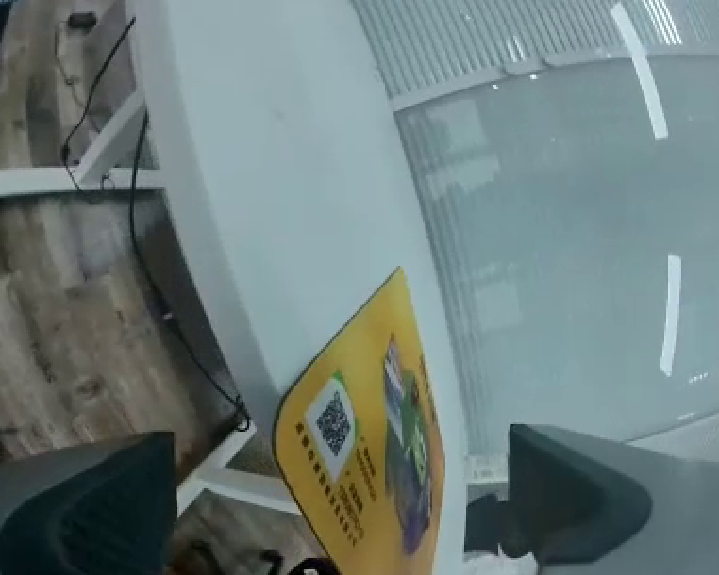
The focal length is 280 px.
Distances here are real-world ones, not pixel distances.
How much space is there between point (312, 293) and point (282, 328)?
28 mm

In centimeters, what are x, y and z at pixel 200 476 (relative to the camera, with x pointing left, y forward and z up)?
(46.1, 67.1, -55.0)

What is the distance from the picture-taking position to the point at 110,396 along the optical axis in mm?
587

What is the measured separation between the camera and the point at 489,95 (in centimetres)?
52.7

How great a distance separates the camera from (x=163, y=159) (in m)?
0.079

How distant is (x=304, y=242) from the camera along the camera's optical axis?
128 mm

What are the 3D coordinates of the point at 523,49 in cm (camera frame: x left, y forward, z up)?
(-35.9, 46.9, 52.2)

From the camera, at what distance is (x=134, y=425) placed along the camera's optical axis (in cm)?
62.4

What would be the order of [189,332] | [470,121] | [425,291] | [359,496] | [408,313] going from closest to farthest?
[359,496]
[408,313]
[425,291]
[470,121]
[189,332]

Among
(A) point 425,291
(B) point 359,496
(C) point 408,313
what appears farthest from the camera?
(A) point 425,291

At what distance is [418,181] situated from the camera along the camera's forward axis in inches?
24.68

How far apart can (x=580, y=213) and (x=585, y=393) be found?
0.492 m

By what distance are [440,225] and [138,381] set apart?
0.923m

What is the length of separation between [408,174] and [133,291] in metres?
0.829

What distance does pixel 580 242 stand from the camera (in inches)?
22.07

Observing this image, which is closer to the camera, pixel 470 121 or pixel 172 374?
pixel 470 121

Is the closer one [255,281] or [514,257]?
[255,281]

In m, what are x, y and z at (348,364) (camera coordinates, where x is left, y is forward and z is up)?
(0.006, 0.137, -0.038)

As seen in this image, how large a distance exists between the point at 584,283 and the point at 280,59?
743 millimetres

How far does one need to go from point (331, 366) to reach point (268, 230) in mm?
63

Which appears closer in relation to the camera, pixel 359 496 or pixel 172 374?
pixel 359 496

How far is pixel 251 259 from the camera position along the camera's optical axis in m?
0.093

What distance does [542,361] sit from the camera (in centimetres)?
66.3
